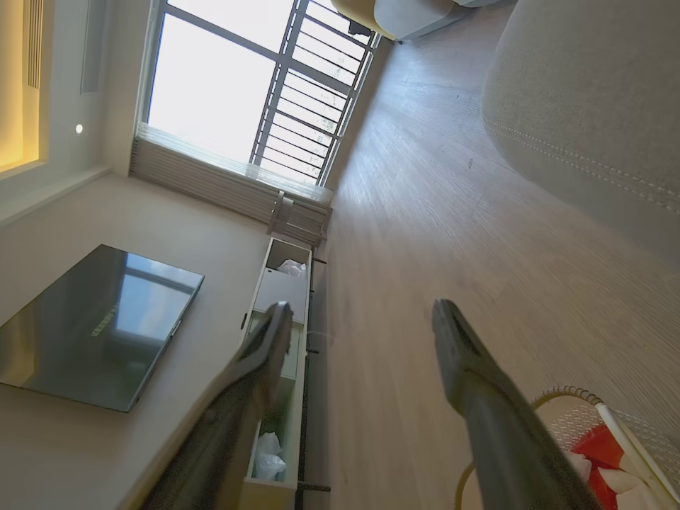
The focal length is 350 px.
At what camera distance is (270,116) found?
3630mm

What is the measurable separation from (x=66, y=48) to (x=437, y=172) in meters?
2.997

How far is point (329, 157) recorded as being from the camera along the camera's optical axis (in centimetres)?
379.2

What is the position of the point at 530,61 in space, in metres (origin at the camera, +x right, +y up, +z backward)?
(0.163, 0.165, -0.287)

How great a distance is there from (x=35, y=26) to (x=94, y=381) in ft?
7.887

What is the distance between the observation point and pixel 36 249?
2.382 metres

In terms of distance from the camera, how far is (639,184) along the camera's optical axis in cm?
18.0

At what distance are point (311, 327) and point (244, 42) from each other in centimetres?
272.2

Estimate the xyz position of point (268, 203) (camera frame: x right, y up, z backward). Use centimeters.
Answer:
(-73.4, 53.0, -368.4)

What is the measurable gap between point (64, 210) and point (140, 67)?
1431 mm

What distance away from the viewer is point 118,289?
2.174 m

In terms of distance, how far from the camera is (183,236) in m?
3.068

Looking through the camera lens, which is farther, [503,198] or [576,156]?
[503,198]

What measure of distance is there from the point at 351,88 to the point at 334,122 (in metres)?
0.366

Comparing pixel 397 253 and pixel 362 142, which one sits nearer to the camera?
pixel 397 253

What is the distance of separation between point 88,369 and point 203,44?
3.006 metres

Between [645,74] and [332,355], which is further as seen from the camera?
[332,355]

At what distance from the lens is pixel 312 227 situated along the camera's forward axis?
3532 mm

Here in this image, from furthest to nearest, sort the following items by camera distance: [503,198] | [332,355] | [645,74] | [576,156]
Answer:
[332,355]
[503,198]
[576,156]
[645,74]

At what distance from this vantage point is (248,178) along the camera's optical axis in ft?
11.723

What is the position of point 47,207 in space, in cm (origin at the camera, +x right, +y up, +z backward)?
(-228.9, 37.4, -280.0)

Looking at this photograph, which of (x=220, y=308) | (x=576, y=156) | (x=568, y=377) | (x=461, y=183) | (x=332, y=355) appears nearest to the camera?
(x=576, y=156)

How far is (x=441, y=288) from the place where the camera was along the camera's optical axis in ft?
3.421
